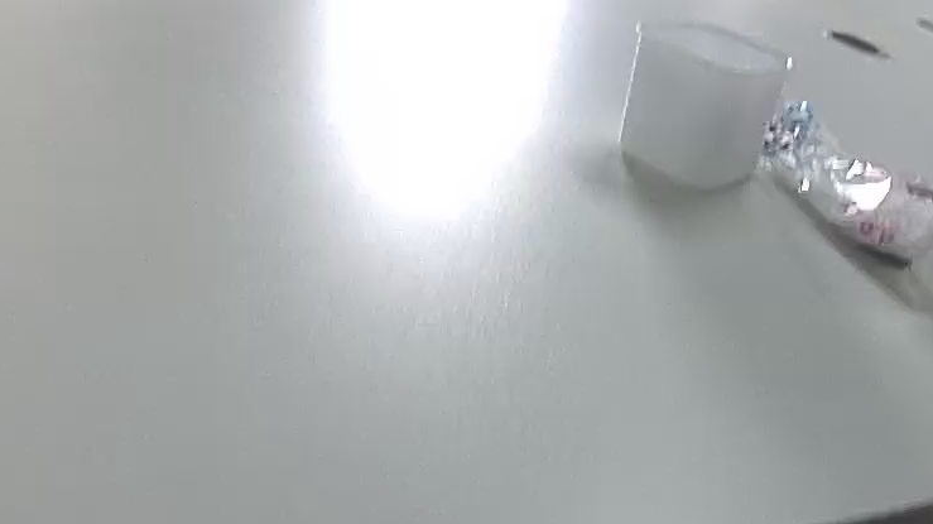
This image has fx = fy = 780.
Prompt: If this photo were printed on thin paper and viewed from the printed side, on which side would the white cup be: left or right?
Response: Right.

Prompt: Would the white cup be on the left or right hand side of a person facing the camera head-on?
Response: Left.

